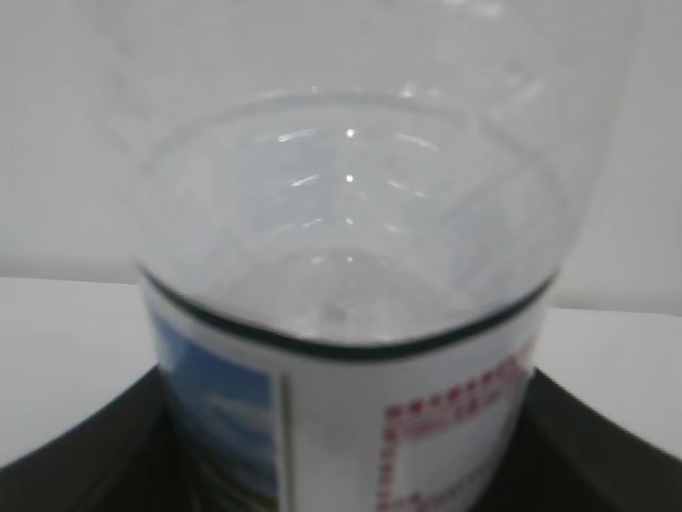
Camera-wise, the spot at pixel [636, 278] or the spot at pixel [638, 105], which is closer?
the spot at pixel [638, 105]

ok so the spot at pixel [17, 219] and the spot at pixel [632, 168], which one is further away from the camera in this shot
the spot at pixel [17, 219]

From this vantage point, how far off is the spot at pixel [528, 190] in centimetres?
roughly 35.6 centimetres

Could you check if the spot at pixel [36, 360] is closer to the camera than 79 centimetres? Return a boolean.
true

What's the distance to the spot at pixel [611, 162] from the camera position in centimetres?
roughly 35.2 centimetres

